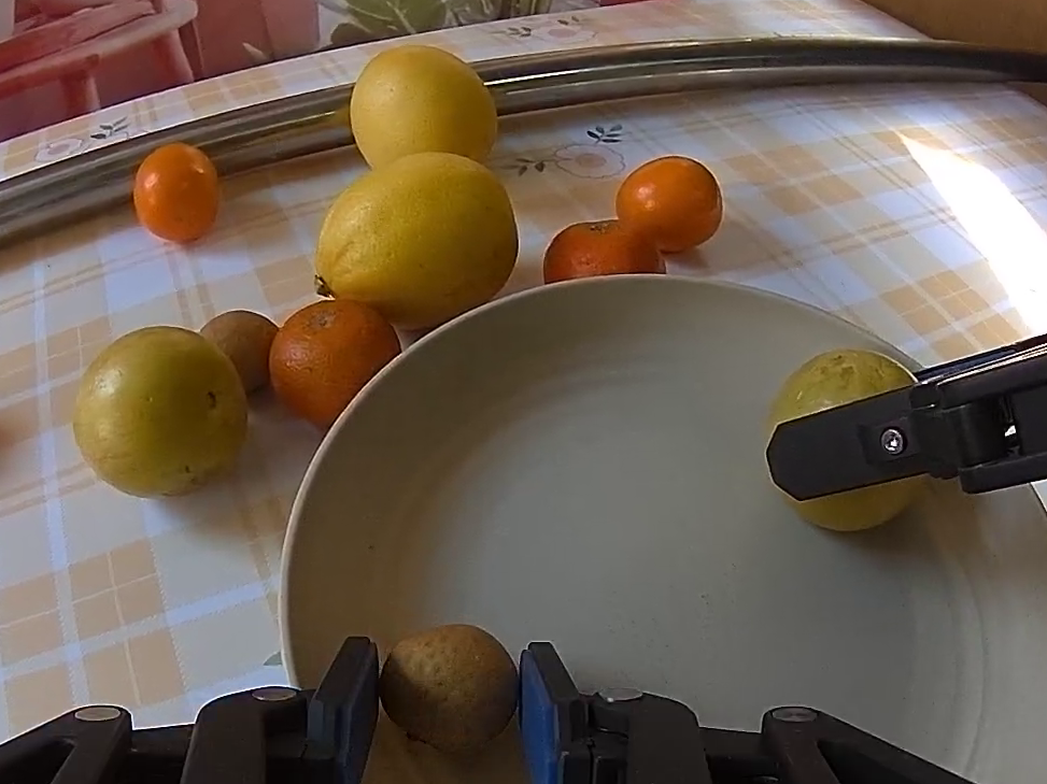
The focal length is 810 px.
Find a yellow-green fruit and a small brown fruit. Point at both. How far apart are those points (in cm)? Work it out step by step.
Yellow-green fruit: at (160, 411), depth ~ 19.0 cm
Small brown fruit: at (449, 685), depth ~ 13.9 cm
Offset across the image ~ 8.8 cm
Depth offset = 19.0 - 13.9 = 5.1 cm
Distance = sqrt(offset across the image**2 + depth offset**2) = sqrt(8.8**2 + 5.1**2) = 10.2 cm
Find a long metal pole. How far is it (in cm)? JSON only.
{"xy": [675, 69], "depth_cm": 35.5}
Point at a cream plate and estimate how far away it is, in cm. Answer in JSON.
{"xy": [621, 494], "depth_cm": 20.9}
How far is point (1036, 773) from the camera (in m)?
0.136
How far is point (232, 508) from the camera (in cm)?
21.7
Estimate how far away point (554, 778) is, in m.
0.105
